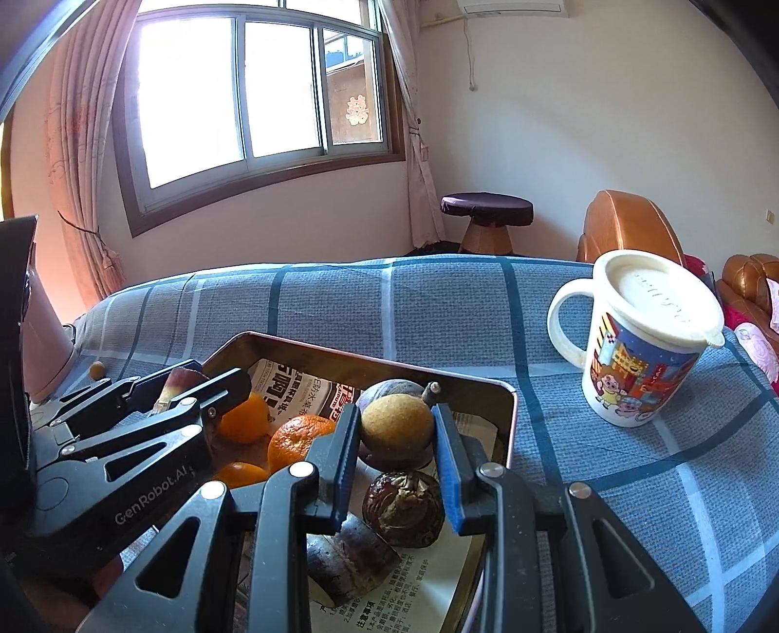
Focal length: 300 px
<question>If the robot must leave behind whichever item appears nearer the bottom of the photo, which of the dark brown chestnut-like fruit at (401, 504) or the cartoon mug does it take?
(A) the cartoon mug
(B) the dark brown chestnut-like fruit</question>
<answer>A</answer>
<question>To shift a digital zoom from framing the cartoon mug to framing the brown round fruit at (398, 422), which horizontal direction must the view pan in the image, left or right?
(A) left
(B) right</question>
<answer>A</answer>
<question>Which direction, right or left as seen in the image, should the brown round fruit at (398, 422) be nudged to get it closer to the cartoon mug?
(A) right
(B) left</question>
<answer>A</answer>
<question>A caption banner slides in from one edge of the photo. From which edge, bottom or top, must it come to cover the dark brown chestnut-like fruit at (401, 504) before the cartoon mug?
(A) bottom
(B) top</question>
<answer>A</answer>
